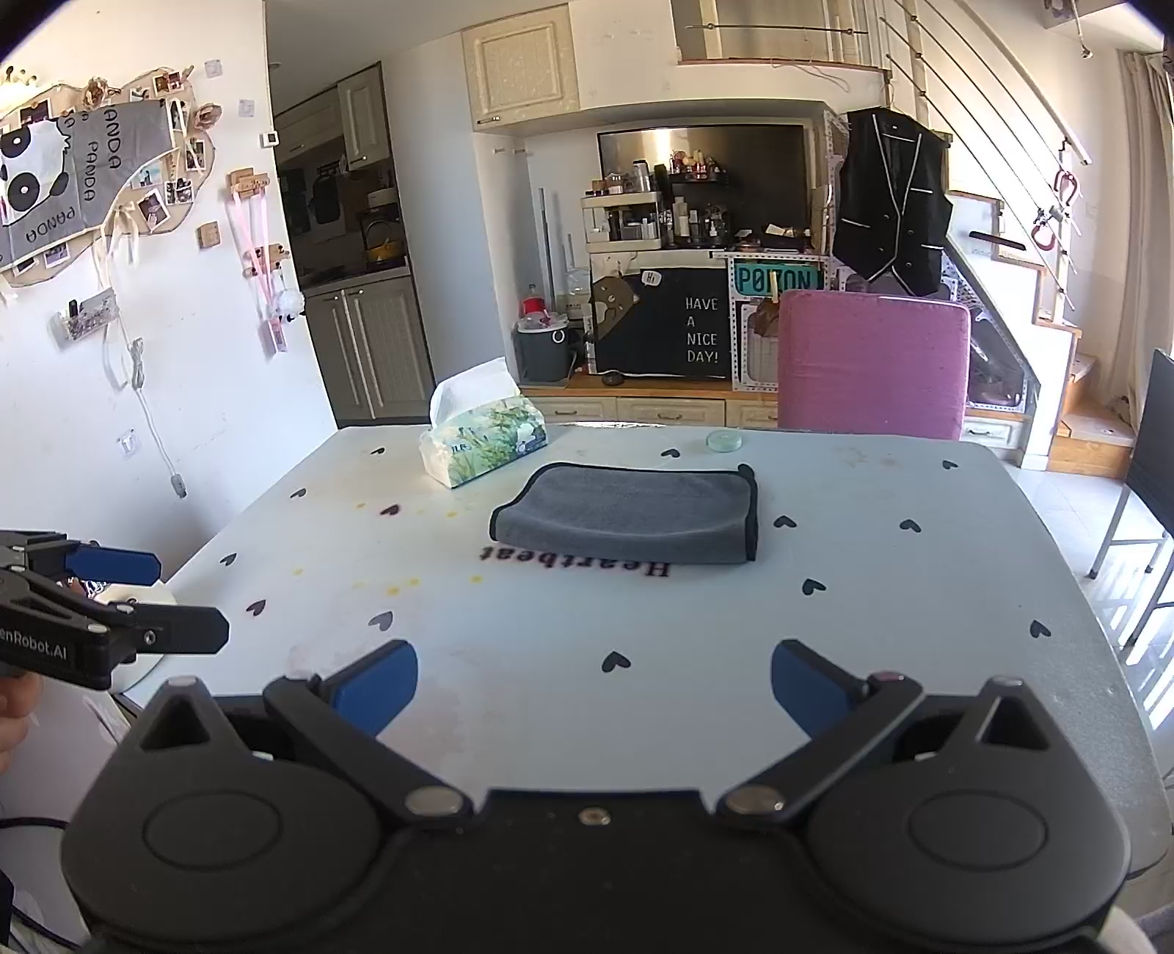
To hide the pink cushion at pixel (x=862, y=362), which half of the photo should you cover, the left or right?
Right
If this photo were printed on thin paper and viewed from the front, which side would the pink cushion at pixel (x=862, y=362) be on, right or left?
Right
